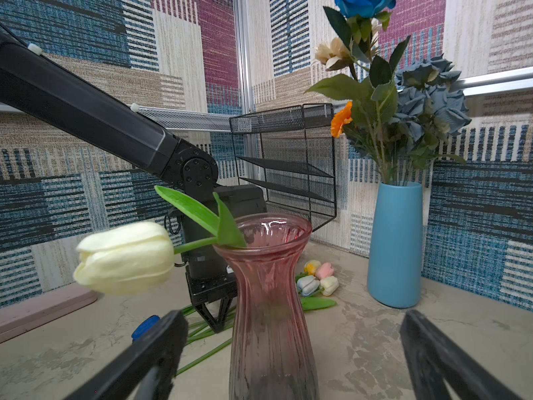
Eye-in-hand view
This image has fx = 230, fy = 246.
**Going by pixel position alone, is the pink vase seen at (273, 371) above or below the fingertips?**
below

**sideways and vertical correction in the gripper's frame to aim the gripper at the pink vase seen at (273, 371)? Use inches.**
left: 0.7 in and down: 5.7 in

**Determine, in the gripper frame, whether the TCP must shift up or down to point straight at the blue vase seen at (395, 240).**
down

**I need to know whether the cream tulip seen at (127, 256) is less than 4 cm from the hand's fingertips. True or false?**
false

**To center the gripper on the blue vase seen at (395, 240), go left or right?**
right

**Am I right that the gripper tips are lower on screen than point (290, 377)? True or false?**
false

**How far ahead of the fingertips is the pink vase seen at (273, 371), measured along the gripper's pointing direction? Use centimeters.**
roughly 5.9 cm

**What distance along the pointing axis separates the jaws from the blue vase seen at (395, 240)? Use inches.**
roughly 10.2 in

